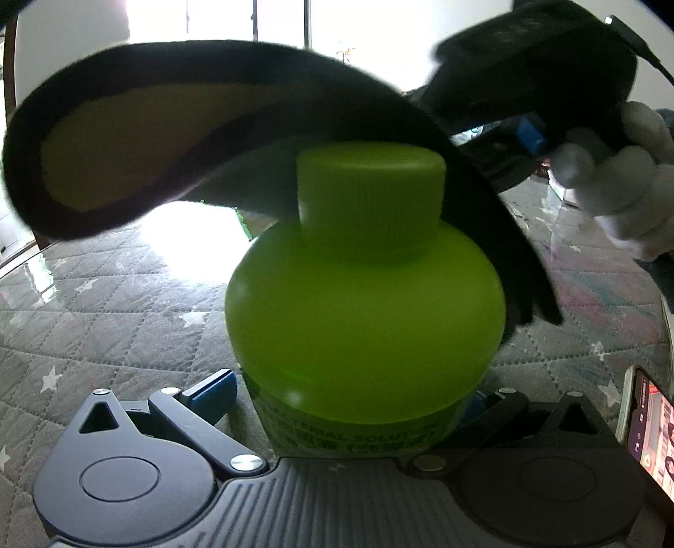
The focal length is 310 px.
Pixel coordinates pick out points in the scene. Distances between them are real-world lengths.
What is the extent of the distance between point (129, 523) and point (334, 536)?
36mm

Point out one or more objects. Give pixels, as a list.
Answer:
- smartphone (649, 426)
- cap (371, 202)
- bottle (362, 320)
- grey quilted cover (126, 320)

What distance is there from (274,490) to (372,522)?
0.020 m

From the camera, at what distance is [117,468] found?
4.9 centimetres

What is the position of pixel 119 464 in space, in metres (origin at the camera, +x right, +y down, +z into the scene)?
(-0.050, 0.038, 0.051)

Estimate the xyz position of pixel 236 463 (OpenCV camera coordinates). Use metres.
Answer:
(-0.023, 0.037, 0.061)

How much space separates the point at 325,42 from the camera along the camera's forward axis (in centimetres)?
253.3

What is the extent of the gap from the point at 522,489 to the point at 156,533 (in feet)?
0.221

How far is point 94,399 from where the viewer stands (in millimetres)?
77

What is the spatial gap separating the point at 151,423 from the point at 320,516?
0.235 ft

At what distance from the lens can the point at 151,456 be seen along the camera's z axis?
2.25 inches

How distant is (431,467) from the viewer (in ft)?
0.184

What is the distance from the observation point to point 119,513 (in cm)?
3.7

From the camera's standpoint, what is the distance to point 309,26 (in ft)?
8.243

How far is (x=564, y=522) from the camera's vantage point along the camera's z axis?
3.3 cm
